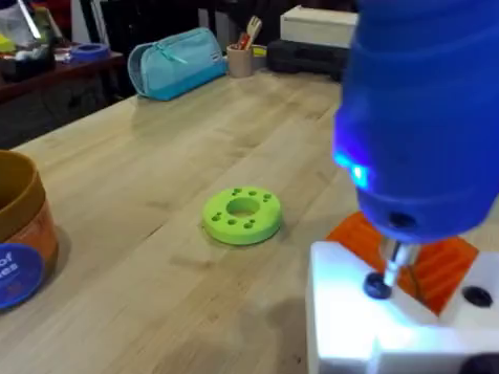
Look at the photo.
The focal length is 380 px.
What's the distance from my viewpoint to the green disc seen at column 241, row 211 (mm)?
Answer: Approx. 446 mm.
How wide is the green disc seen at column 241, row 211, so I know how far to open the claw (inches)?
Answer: Approx. 3.3 in.
